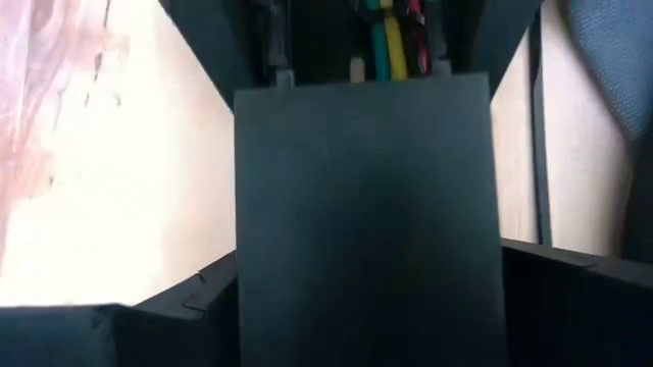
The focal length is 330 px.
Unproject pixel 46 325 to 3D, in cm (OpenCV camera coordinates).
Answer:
(-2.9, 1.4, 3.4)

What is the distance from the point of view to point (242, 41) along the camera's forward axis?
66mm

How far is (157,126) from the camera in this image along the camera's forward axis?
120mm

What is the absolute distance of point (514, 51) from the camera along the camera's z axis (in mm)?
62

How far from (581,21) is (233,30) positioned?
0.111 metres

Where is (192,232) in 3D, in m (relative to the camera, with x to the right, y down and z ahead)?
(-0.046, 0.016, 0.113)

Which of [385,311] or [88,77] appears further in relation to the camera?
[88,77]

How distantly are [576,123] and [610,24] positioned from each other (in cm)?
3.2

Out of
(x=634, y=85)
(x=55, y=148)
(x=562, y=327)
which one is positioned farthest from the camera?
(x=55, y=148)

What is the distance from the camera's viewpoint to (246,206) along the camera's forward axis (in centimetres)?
6.1

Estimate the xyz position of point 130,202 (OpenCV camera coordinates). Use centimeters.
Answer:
(-7.0, 0.5, 11.7)

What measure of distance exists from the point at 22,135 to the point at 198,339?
0.421 ft

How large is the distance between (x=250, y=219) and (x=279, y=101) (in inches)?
0.88

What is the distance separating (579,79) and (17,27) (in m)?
0.208

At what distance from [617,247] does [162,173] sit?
0.151 metres

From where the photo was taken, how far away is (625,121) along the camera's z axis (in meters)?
0.102

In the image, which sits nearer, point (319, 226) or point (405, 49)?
point (319, 226)

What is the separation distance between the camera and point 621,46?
103 mm

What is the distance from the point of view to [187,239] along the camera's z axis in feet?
0.371

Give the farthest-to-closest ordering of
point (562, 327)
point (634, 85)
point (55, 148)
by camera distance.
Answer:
point (55, 148), point (634, 85), point (562, 327)

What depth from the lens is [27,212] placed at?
0.394ft

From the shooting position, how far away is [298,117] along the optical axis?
0.199ft
